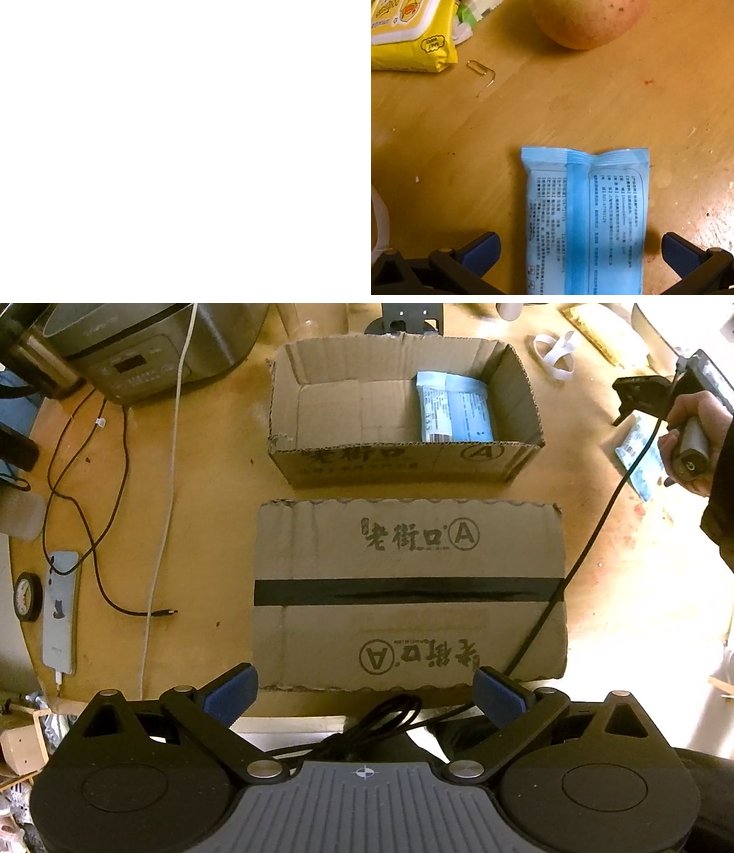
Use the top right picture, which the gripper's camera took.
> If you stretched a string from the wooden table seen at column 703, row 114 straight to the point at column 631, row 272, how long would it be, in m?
The distance separating the wooden table seen at column 703, row 114 and the point at column 631, row 272 is roughly 0.122 m.
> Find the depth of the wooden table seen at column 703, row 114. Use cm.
From the viewpoint of this photo, the wooden table seen at column 703, row 114 is 16.0 cm away.
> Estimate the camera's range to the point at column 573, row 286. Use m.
From the viewpoint of this photo, the point at column 573, row 286 is 0.117 m away.
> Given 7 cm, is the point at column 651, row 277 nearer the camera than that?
No.
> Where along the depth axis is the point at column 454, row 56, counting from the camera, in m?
The distance between the lens and the point at column 454, row 56 is 0.165 m.
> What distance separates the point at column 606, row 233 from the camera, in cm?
Measured from the camera, the point at column 606, row 233 is 12.4 cm away.
